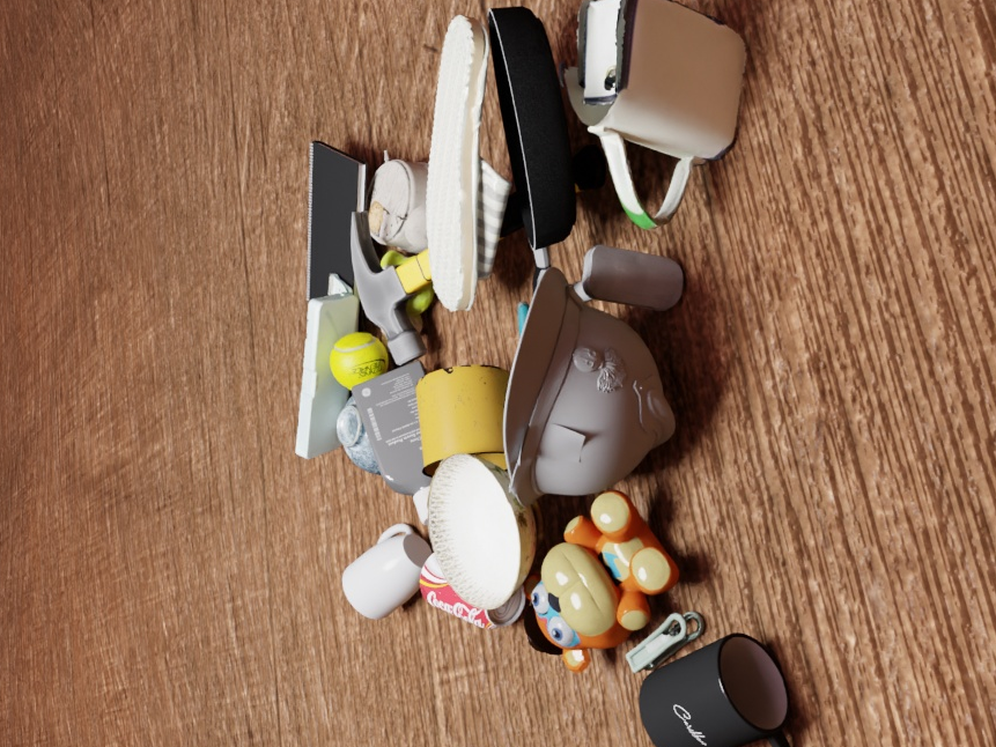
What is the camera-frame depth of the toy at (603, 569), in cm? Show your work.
Opposite edges: (635, 505), (535, 648)
True size parallel to the image plane: about 15.2 cm
Size in the image = sqrt((635 - 535)^2 + (648 - 505)^2) = 174 px
Focal length: about 1060 px
Distance from the camera = focal length * true size / size in the image = 1060 * 15.2 / 174 = 92.6 cm
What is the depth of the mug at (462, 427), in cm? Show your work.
Opposite edges: (429, 372), (429, 476)
True size parallel to the image plane: about 10.4 cm
Size in the image = 476 - 372 = 104 px
Distance from the camera = focal length * true size / size in the image = 1060 * 10.4 / 104 = 106.0 cm
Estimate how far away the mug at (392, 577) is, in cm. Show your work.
Opposite edges: (352, 607), (425, 539)
True size parallel to the image plane: about 11.1 cm
Size in the image = sqrt((425 - 352)^2 + (607 - 539)^2) = 100 px
Distance from the camera = focal length * true size / size in the image = 1060 * 11.1 / 100 = 117.7 cm
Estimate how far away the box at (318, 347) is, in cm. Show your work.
Opposite edges: (335, 273), (318, 456)
True size parallel to the image plane: about 21.8 cm
Size in the image = sqrt((335 - 318)^2 + (456 - 273)^2) = 184 px
Distance from the camera = focal length * true size / size in the image = 1060 * 21.8 / 184 = 125.6 cm
